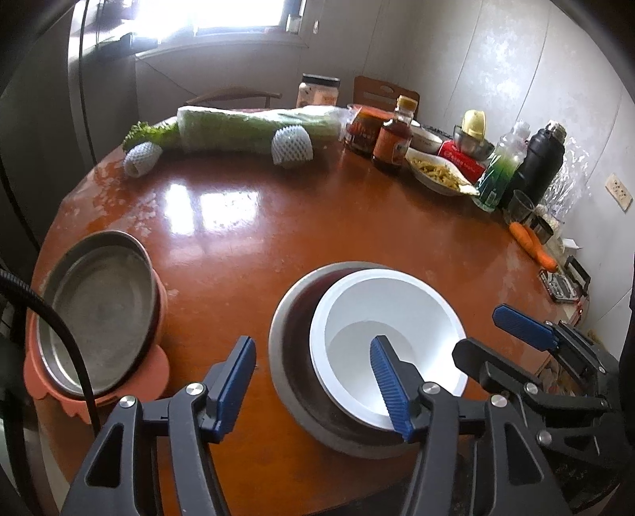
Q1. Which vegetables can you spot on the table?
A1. A leafy cabbage and carrots

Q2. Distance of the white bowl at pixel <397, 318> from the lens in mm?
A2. 186 millimeters

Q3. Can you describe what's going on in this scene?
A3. Two black grippers with blue-tipped fingers reach over a shiny round wooden table. Bowls and a metal pan sit near the front, while vegetables, bottles, jars and a dish of food are gathered along the far edge. Light comes in through a window at the back.

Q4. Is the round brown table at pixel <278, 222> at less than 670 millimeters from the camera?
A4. yes

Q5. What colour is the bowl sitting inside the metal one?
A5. White

